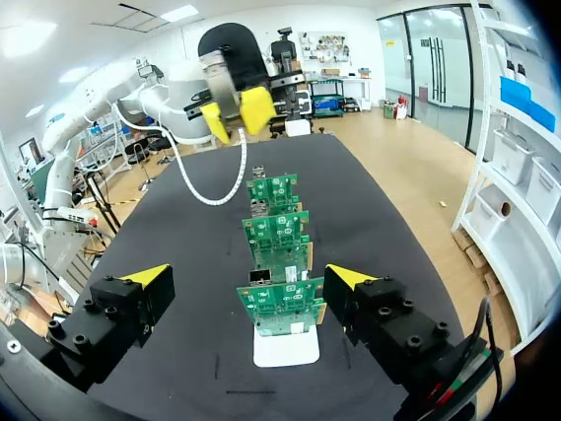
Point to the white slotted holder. 286,345
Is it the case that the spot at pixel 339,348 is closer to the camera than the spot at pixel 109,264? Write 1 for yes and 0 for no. 1
